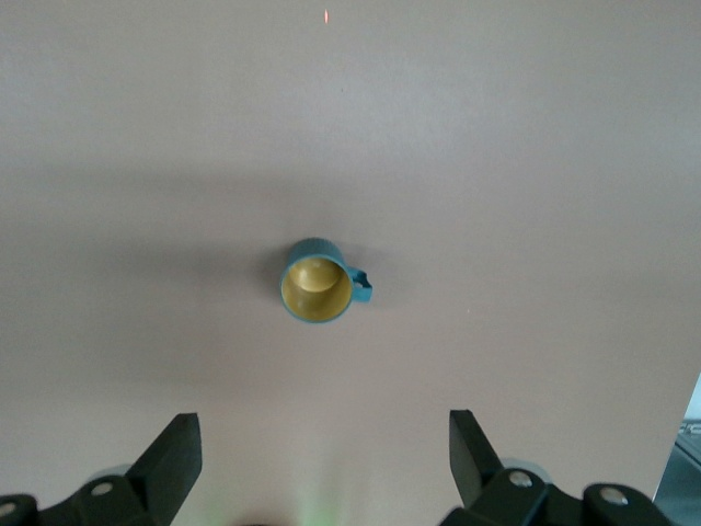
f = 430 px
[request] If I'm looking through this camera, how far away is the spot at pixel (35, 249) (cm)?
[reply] 52.1 cm.
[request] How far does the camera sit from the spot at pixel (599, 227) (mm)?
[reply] I'd say 575 mm.
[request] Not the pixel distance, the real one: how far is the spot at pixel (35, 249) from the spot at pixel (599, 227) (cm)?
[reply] My estimate is 73.4 cm.
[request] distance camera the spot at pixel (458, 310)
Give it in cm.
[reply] Estimated at 59.4 cm.
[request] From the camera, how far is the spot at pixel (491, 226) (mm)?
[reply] The spot at pixel (491, 226) sits about 561 mm away.
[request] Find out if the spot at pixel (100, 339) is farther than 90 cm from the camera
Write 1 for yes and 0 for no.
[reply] 0
